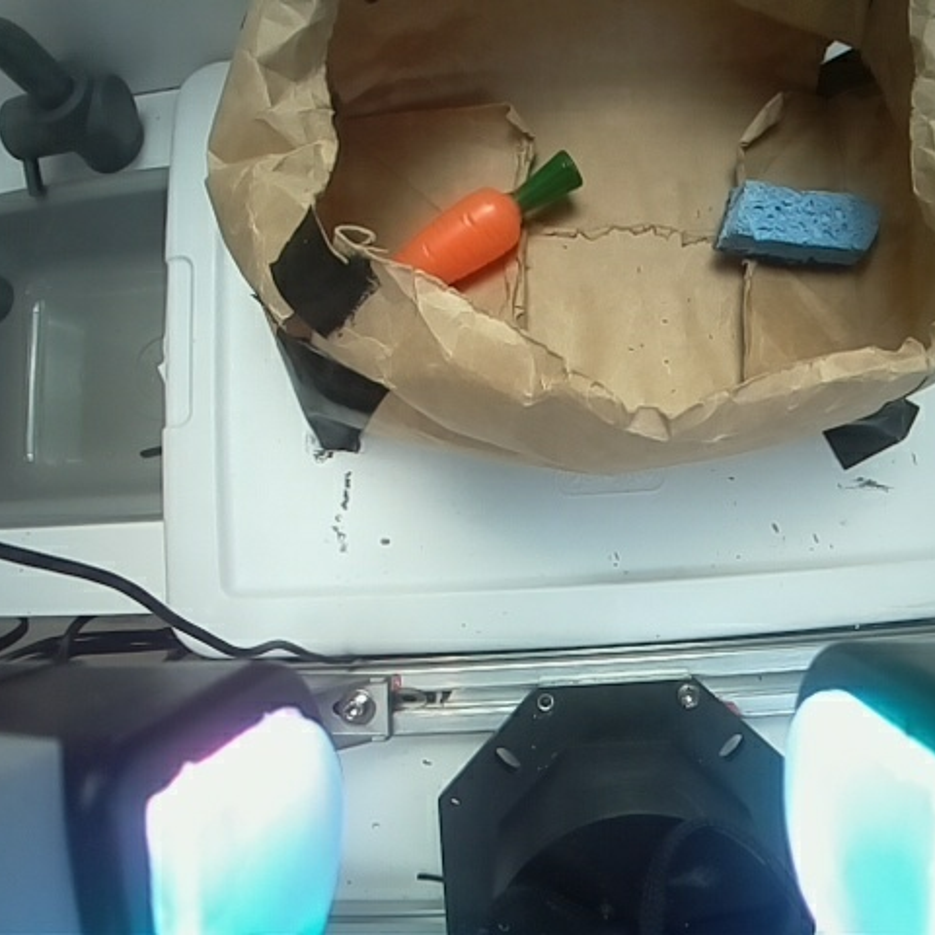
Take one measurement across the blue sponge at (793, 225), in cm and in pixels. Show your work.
Actual span ≈ 6.7 cm
Edge pixels: (725, 216), (875, 237)
Apparent span = sqrt((875 - 725)^2 + (237 - 216)^2) = 151 px
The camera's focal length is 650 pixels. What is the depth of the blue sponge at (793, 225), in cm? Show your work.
Depth = focal length * actual span / apparent span = 650 * 6.7 / 151 = 28.8 cm
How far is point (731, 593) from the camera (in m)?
0.283
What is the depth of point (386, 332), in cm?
18.2
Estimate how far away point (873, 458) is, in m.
0.286
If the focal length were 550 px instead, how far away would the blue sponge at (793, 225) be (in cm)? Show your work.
Depth = focal length * actual span / apparent span = 550 * 6.7 / 151 = 24.4 cm
